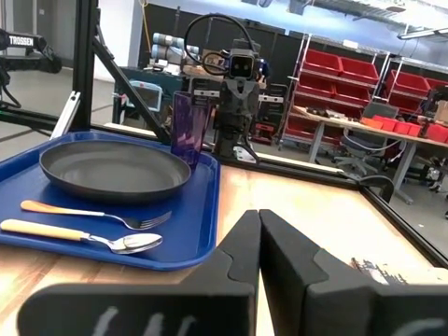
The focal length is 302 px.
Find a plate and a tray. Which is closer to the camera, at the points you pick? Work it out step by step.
Plate: at (115, 168), depth ≈ 56.5 cm
Tray: at (199, 219), depth ≈ 46.7 cm
Comparison: 46.7 < 56.5
Closer to the camera: tray
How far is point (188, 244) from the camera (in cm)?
39.9
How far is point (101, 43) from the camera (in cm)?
65.6
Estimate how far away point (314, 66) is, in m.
3.75
